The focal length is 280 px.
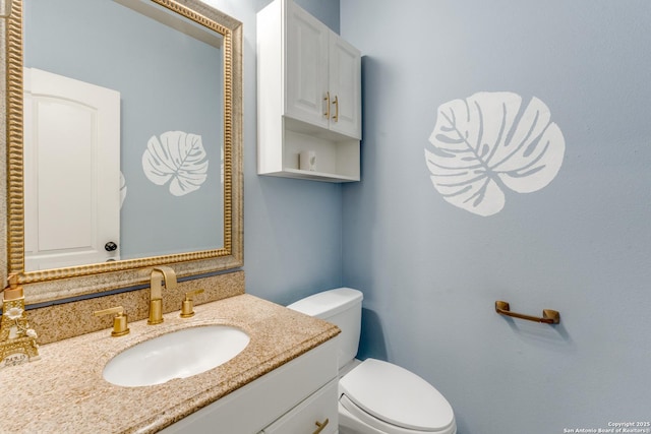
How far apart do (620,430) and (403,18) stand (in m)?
2.03

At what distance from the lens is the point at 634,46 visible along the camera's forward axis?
990mm

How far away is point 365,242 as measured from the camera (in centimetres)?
168

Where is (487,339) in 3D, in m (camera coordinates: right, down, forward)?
(0.75, 0.57, 1.29)

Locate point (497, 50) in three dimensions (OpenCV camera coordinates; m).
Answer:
(0.77, -0.74, 1.24)

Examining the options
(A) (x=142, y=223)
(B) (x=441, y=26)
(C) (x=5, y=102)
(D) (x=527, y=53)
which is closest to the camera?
(C) (x=5, y=102)

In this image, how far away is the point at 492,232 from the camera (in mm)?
1268

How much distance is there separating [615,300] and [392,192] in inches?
38.7

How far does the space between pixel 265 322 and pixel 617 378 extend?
1.31 m

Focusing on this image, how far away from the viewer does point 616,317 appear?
3.37ft

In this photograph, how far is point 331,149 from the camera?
169cm

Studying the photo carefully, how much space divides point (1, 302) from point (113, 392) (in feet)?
1.49

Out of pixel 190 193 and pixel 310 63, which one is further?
pixel 310 63

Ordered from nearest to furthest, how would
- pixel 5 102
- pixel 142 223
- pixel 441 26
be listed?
pixel 5 102 → pixel 142 223 → pixel 441 26

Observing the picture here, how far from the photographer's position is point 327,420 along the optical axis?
2.77 ft

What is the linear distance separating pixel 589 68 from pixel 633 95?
0.17 meters

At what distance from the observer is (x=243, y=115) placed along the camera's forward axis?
4.07 feet

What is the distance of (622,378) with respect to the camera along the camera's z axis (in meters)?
1.03

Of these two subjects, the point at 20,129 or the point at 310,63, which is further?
the point at 310,63

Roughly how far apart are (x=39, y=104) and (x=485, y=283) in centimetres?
173

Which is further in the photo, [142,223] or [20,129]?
[142,223]

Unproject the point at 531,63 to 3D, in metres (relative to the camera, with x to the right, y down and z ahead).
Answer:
(0.86, -0.64, 1.17)

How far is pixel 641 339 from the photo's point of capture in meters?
1.00
